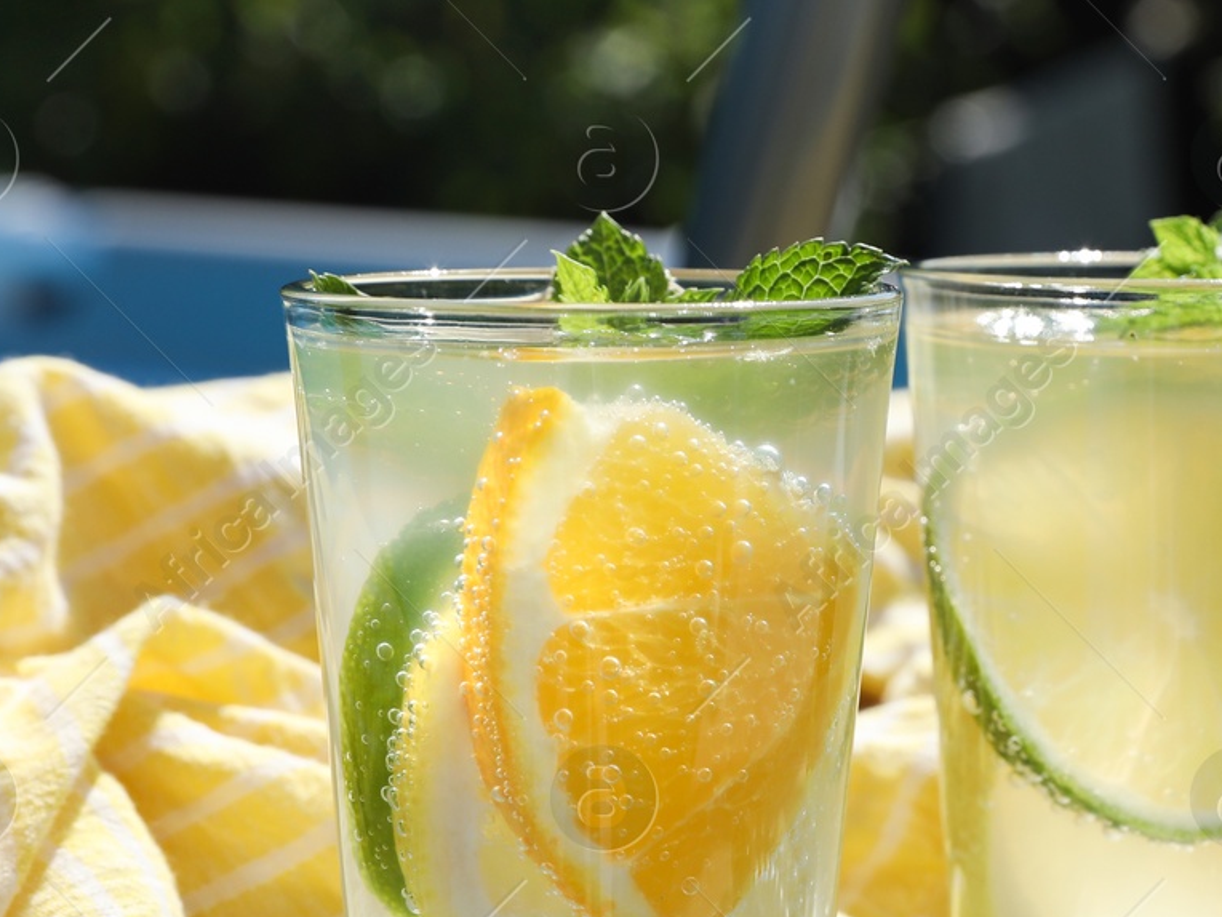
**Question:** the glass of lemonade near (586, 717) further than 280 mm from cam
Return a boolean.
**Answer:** True

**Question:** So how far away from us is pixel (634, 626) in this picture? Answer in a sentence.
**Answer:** That's 459 mm.

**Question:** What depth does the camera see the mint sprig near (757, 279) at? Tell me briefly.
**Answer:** Estimated at 490 mm.

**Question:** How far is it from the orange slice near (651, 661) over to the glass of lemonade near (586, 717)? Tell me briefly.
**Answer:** approx 11 mm

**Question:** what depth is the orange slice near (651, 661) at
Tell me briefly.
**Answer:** Roughly 459 mm.

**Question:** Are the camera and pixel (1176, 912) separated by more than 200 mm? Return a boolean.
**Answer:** True

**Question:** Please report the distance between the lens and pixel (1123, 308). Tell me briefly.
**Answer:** Somewhere near 507 mm.

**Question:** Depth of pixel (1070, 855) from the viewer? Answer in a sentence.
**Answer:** Pixel (1070, 855) sits about 513 mm away.

